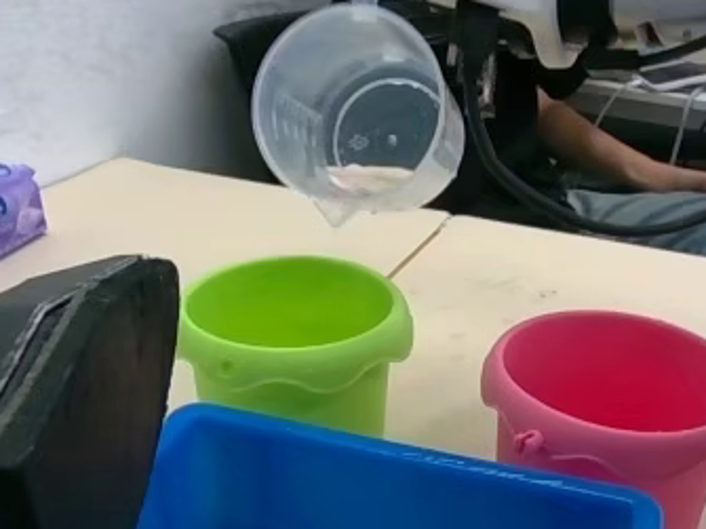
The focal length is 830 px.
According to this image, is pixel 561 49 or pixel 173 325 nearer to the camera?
pixel 173 325

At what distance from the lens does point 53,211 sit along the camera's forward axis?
2.493 ft

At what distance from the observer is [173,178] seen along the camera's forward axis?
832 mm

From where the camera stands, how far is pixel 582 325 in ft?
1.148

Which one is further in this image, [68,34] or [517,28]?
[68,34]

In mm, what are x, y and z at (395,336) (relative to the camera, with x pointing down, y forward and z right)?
(32, 360, 19)

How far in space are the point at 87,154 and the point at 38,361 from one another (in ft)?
2.751

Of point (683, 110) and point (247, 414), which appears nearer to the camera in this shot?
point (247, 414)

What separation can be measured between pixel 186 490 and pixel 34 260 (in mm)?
410

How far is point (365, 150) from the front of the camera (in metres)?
0.382

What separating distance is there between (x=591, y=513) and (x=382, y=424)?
0.134 metres

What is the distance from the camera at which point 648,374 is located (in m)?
0.350

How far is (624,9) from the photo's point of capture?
0.337m

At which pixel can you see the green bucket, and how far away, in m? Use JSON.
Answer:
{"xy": [296, 331], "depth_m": 0.405}

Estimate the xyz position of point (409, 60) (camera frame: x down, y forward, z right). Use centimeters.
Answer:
(-8.6, 35.6, 2.4)

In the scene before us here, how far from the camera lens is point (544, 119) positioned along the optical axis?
1064mm

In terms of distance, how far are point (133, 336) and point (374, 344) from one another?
273 millimetres

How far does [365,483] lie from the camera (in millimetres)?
303
